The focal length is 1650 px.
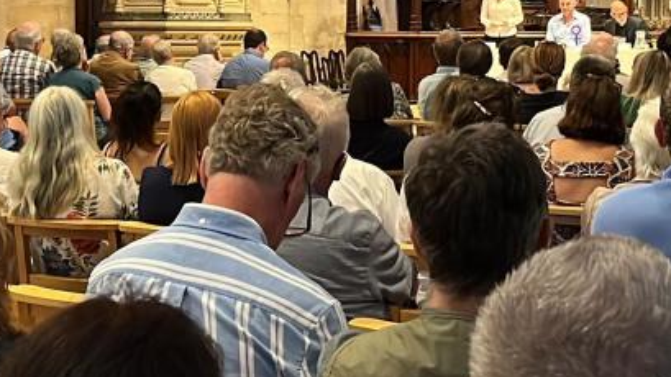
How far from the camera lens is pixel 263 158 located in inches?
131

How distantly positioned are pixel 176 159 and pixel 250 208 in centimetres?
164

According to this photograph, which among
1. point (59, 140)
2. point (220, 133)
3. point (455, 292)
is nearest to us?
point (455, 292)

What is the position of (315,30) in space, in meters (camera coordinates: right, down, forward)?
(-0.21, -1.68, 17.49)

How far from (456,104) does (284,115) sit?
237 cm

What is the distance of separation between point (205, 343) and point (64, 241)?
12.1ft

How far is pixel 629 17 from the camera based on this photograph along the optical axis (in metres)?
15.9

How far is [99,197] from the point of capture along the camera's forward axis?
540 cm

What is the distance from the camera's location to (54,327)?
5.48ft

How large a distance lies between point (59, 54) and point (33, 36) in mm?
1122

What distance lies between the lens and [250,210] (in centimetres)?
334

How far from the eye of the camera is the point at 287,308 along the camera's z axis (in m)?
3.01

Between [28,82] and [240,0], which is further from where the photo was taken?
[240,0]

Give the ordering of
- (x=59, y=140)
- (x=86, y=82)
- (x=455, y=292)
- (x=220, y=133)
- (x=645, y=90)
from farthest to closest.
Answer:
(x=86, y=82) > (x=645, y=90) > (x=59, y=140) > (x=220, y=133) > (x=455, y=292)

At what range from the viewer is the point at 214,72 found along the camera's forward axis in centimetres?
1275

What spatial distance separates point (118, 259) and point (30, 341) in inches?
60.0

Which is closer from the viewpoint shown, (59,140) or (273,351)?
(273,351)

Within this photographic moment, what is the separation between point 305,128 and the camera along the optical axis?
3.38 meters

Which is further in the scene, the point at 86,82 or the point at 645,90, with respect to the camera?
the point at 86,82

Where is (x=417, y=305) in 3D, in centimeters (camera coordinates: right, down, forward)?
(21, 31, 433)

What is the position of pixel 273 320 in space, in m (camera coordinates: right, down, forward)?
(-0.11, 0.24, 2.98)

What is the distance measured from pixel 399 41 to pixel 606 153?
39.6 ft

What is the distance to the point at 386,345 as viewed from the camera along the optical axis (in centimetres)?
256
